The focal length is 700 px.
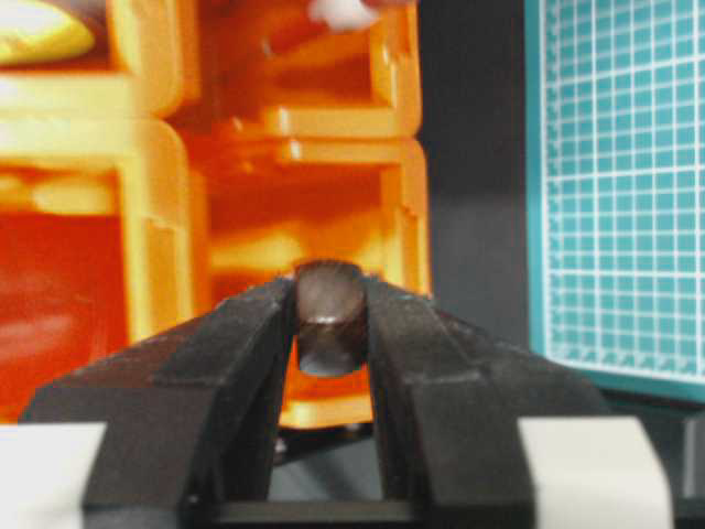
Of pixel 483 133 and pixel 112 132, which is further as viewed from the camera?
pixel 483 133

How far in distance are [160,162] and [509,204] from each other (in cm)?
24.8

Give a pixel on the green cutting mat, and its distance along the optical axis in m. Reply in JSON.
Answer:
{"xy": [616, 175], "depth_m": 0.355}

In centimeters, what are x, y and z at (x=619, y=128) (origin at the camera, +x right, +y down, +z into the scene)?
(14.1, -6.6, 35.2)

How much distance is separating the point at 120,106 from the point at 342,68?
13.2cm

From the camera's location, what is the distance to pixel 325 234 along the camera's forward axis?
1.093 ft

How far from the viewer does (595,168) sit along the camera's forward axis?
0.362 metres

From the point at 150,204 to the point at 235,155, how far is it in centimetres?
7.5

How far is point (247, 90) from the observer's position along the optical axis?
351 millimetres

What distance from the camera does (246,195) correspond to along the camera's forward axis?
0.349m

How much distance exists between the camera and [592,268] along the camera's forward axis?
1.201 feet

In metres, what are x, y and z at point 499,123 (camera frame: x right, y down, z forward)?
(0.091, -0.078, 0.401)

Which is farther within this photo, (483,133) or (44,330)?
(483,133)

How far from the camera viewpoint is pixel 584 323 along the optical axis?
14.62 inches

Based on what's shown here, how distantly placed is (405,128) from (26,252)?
0.449 ft

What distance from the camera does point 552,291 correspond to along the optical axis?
0.384 metres

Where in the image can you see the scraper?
[329, 313]

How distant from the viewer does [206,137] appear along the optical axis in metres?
0.260

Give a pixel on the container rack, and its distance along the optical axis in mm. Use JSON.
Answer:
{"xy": [277, 166], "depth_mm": 271}

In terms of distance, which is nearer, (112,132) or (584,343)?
(112,132)
